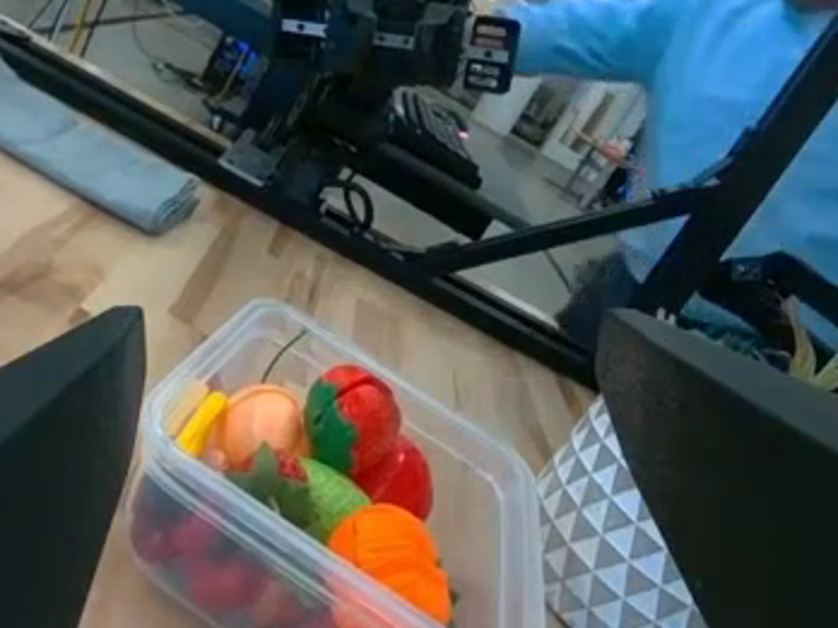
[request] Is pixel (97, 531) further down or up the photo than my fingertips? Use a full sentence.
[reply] Pixel (97, 531) is further down in the photo.
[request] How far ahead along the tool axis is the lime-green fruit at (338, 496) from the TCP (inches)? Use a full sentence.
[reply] Measured along the approach axis, the fingertips are short of the lime-green fruit at (338, 496) by 6.6 in.
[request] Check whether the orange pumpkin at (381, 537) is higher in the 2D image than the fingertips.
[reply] No.
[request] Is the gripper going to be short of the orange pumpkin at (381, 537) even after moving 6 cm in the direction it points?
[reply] yes
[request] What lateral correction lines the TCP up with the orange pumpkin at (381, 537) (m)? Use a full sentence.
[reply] With respect to the gripper tips, the lateral displacement of the orange pumpkin at (381, 537) is 0.019 m to the right.
